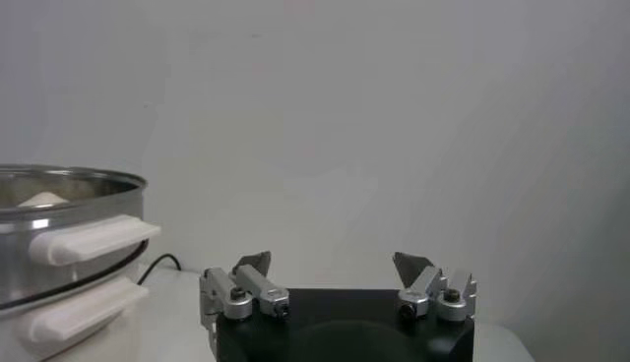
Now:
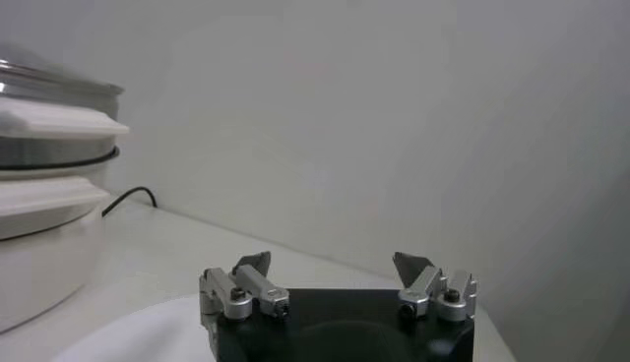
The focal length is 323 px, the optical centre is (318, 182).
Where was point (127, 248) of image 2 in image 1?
[161, 321]
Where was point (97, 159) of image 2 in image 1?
[133, 255]
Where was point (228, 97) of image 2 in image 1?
[236, 158]
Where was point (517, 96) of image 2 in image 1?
[510, 123]
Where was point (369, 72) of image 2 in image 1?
[366, 118]
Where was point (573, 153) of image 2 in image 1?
[573, 169]
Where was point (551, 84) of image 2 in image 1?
[540, 107]
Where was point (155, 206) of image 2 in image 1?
[179, 269]
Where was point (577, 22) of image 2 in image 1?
[554, 48]
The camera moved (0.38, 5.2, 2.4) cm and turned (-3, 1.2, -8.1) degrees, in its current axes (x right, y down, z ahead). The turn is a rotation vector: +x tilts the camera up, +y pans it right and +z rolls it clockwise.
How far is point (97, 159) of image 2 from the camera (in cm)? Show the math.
Match in image 1: (133, 255)
Lens distortion: small
With the camera's turn undone = (133, 255) rotated by (3, -1.2, 8.1) degrees = (118, 211)
Parallax in y = 211 − 159 = 52 px
Pixels from centre = 211 − 182 = 29 px
Depth = (focal length × move down − pixels from centre × move ahead) / parallax = (323 × 5.2 − 29 × 2.4) / 52 = (1679.6 − 69.6) / 52 = 1610 / 52 = 31.0 cm
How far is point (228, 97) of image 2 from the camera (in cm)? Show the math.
Match in image 1: (236, 158)
Lens distortion: small
With the camera's turn undone = (236, 158) rotated by (3, -1.2, 8.1) degrees = (234, 129)
Parallax in y = 129 − 97 = 32 px
Pixels from centre = 129 − 182 = -53 px
Depth = (focal length × move down − pixels from centre × move ahead) / parallax = (323 × 5.2 − (-53) × 2.4) / 32 = (1679.6 − (-127.2)) / 32 = 1806.8 / 32 = 56.5 cm
